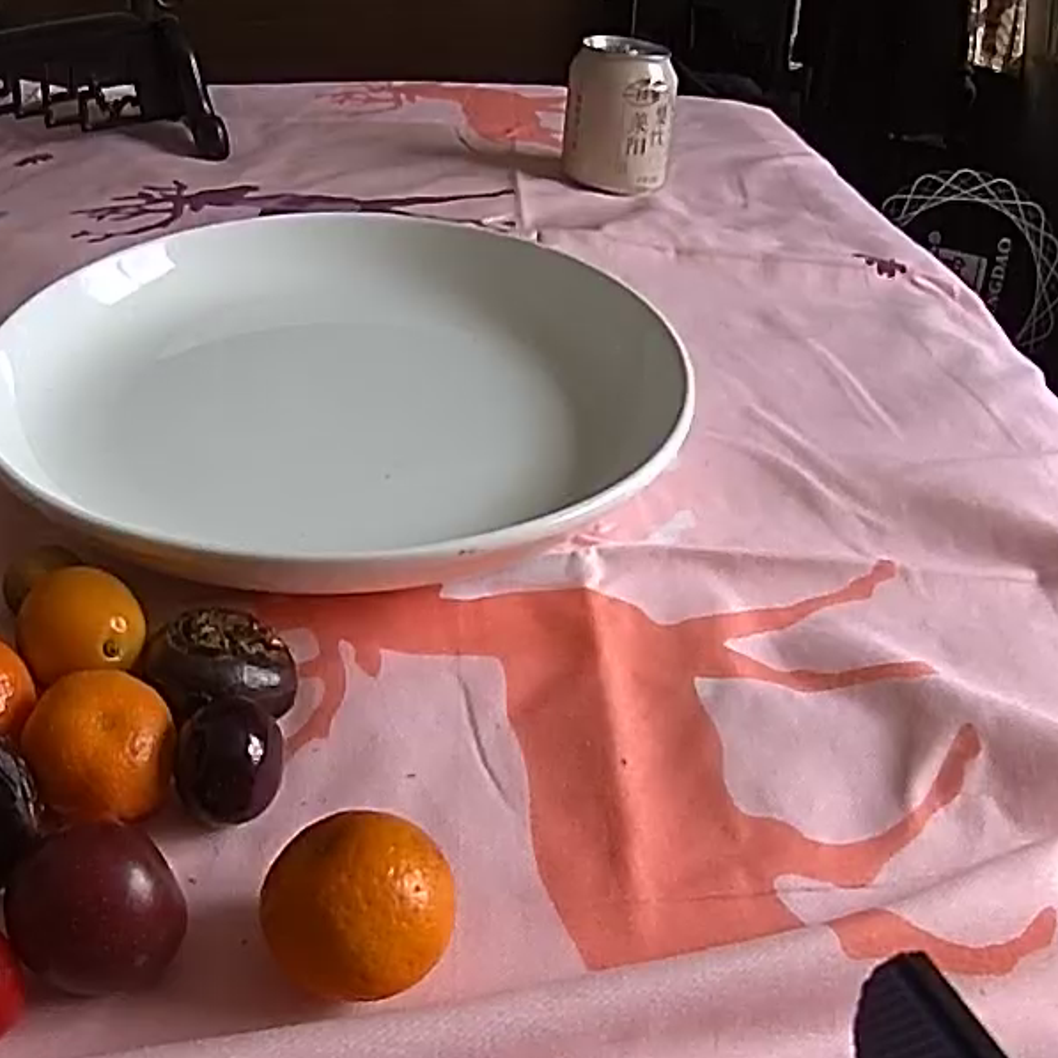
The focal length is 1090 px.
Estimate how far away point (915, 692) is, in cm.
29.0
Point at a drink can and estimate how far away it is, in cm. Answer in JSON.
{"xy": [622, 87], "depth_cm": 55.5}
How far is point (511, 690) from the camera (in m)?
0.295
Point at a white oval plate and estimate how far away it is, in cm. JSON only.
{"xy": [309, 399], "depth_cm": 39.2}
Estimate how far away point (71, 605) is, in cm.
27.2
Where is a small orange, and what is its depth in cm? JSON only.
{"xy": [357, 895], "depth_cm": 20.9}
